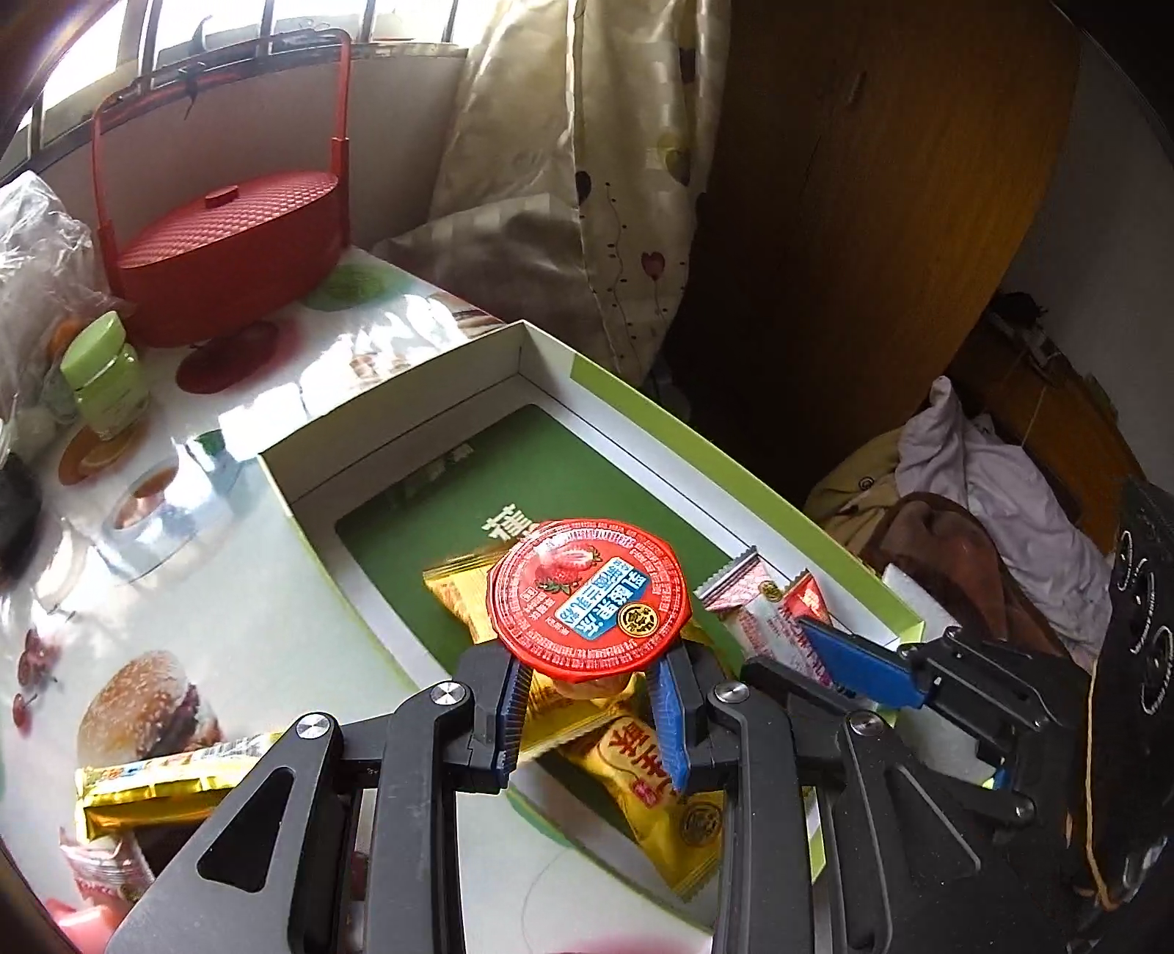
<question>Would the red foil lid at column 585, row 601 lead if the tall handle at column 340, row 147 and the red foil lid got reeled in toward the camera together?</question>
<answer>yes</answer>
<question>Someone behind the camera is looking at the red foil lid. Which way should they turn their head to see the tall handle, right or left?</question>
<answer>left</answer>
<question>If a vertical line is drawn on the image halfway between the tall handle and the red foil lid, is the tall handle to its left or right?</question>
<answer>left</answer>
